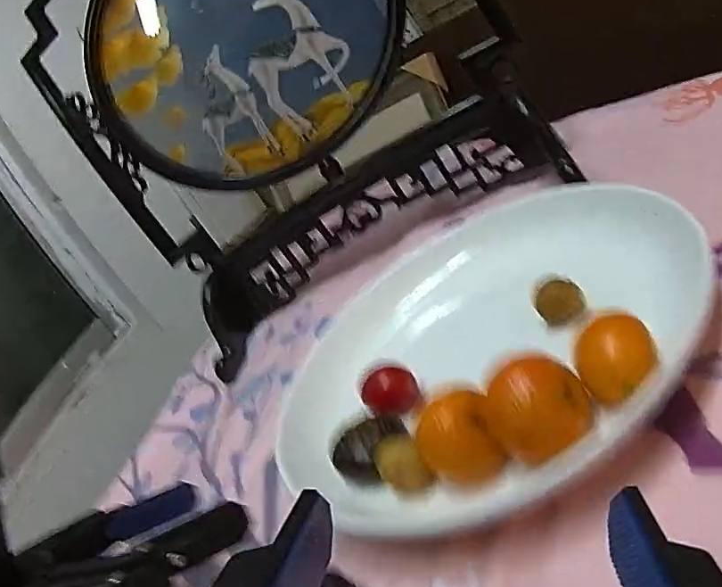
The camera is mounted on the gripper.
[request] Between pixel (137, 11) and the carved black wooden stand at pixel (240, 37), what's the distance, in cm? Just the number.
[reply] 11.1
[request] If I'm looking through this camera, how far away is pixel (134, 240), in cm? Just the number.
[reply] 138.8
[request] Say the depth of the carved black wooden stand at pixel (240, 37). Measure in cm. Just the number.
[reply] 44.8
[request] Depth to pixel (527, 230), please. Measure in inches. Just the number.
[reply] 14.0
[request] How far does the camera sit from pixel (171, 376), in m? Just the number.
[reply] 1.410
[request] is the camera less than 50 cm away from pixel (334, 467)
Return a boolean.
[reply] true
